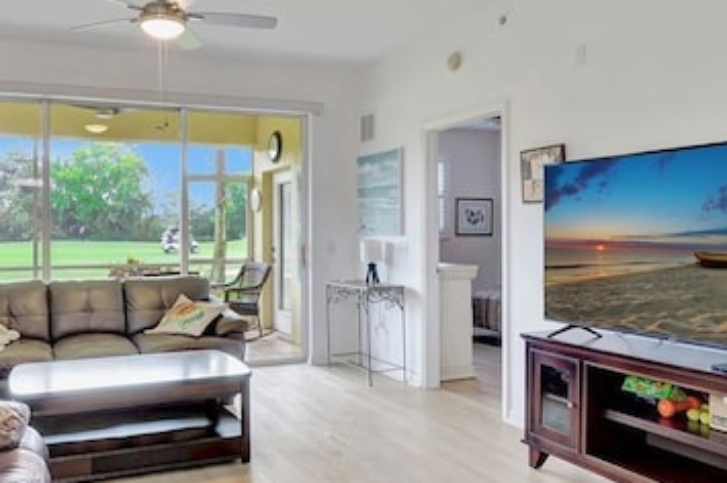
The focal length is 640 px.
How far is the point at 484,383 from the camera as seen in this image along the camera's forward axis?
5.52m

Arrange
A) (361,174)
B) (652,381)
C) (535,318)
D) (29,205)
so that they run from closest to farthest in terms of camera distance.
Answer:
(652,381)
(535,318)
(29,205)
(361,174)

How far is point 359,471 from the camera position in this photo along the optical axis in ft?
11.2

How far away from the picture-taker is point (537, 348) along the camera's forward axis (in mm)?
3550

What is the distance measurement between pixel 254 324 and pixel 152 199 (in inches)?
77.2

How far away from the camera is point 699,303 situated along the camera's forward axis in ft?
9.90

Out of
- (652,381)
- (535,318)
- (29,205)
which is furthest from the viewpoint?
(29,205)

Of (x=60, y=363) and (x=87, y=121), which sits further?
(x=87, y=121)

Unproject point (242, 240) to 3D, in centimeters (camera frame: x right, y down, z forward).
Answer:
(-125, -1, 643)

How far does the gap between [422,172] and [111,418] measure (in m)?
3.02

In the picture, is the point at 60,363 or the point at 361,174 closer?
the point at 60,363

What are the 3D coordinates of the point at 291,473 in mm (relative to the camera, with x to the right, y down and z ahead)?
(-389, 1220, 3340)

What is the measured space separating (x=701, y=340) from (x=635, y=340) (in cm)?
43

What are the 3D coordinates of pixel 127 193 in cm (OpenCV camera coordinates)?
(-212, -43, 551)

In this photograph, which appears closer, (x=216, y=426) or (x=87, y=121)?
(x=216, y=426)

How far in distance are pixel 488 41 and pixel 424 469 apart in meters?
2.83

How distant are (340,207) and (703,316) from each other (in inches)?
143

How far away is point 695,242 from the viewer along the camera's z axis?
3.02m

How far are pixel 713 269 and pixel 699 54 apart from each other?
1.04 meters

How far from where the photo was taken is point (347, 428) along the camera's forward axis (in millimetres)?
4134

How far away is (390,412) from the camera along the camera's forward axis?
455cm

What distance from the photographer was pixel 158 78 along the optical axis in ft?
17.3

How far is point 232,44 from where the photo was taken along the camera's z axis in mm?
5053
